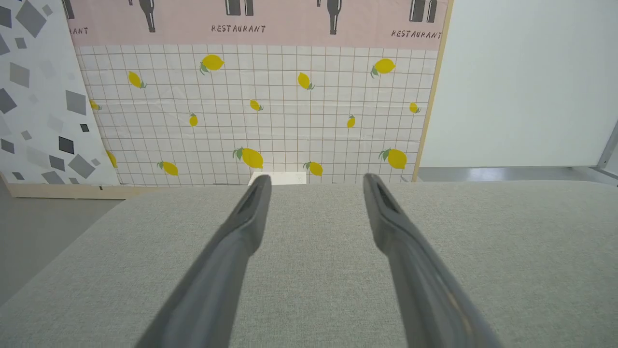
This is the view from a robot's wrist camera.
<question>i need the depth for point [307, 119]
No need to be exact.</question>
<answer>0.88 m</answer>
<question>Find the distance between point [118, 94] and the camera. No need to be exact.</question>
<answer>0.83 m</answer>
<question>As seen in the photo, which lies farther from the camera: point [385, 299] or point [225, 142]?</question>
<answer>Point [225, 142]</answer>
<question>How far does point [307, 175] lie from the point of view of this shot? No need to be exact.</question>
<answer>0.98 m</answer>
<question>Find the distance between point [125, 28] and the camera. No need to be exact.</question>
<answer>0.74 m</answer>
